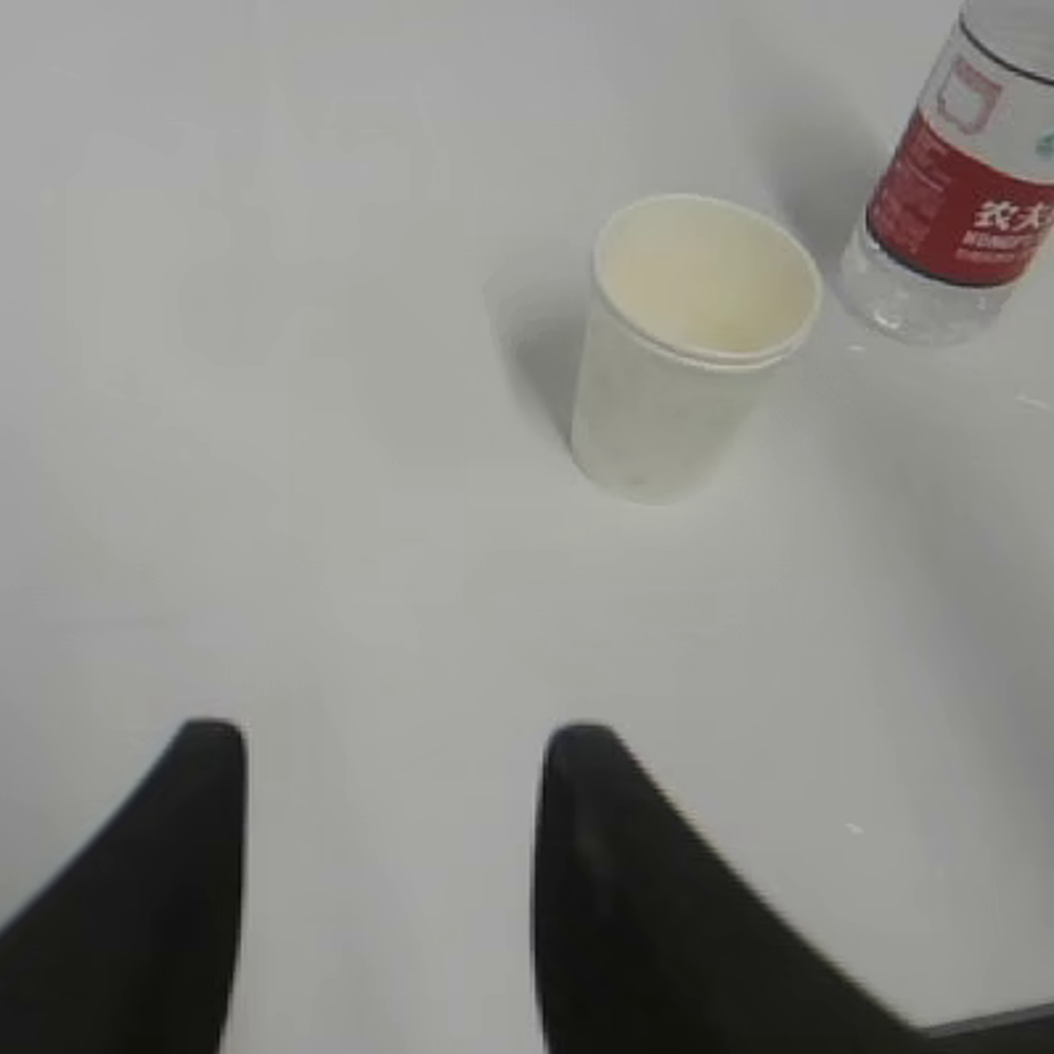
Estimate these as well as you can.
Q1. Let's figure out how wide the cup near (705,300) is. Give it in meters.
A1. 0.060m

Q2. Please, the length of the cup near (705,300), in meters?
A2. 0.099m

